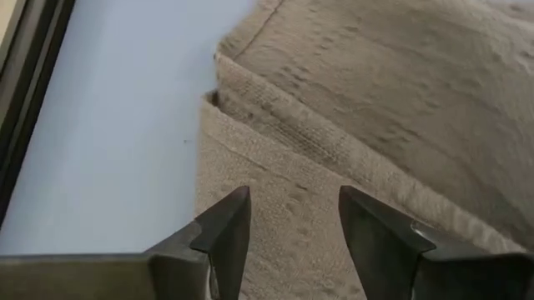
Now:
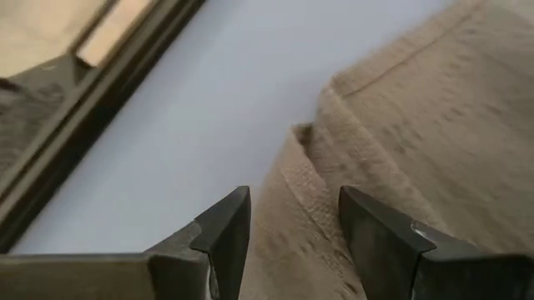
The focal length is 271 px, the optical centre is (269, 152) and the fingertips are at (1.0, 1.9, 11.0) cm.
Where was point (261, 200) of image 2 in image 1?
[201, 166]
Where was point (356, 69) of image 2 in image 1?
[238, 30]
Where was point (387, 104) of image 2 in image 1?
[272, 51]
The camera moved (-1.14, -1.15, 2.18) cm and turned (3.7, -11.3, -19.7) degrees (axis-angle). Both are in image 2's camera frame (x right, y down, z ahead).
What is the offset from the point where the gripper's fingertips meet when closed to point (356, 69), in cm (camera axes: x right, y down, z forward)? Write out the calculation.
Same point in image 1: (238, 30)
Lens distortion: small
With the camera's turn undone = (238, 30) rotated by (-3.7, 11.3, 19.7) degrees = (330, 55)
Shift in x = 330 - 356 = -26 px
Pixels from centre = 330 - 269 = 61 px
Depth = (focal length · move right - pixels from centre · move ahead) / shift = (271 · (-1.14) - 61 · 2.18) / (-26) = (-308.94 - 132.98) / (-26) = -441.92 / (-26) = 17.0 cm
Right of the camera = (x - centre x) · depth / focal length = (356 - 269) · 17.0 / 271 = 5.5 cm
Down from the camera = (y - centre y) · depth / focal length = (69 - 152) · 17.0 / 271 = -5.2 cm
From the fingertips = (right, down, depth) - fingertips = (5.5, -5.2, 17.0) - (1.0, 1.9, 11.0) = (4.5, -7.1, 6.0) cm
Between the fingers? no
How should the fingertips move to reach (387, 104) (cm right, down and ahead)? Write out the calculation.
Same point in image 1: (272, 51)
Lens distortion: small
With the camera's turn undone = (272, 51) rotated by (-3.7, 11.3, 19.7) degrees = (356, 83)
Shift in x = 356 - 387 = -31 px
Pixels from centre = 356 - 269 = 87 px
Depth = (focal length · move right - pixels from centre · move ahead) / shift = (271 · (-1.14) - 87 · 2.18) / (-31) = (-308.94 - 189.66) / (-31) = -498.6 / (-31) = 16.1 cm
Right of the camera = (x - centre x) · depth / focal length = (387 - 269) · 16.1 / 271 = 7.0 cm
Down from the camera = (y - centre y) · depth / focal length = (104 - 152) · 16.1 / 271 = -2.9 cm
From the fingertips = (right, down, depth) - fingertips = (7.0, -2.9, 16.1) - (1.0, 1.9, 11.0) = (6.0, -4.8, 5.1) cm
Between the fingers? no
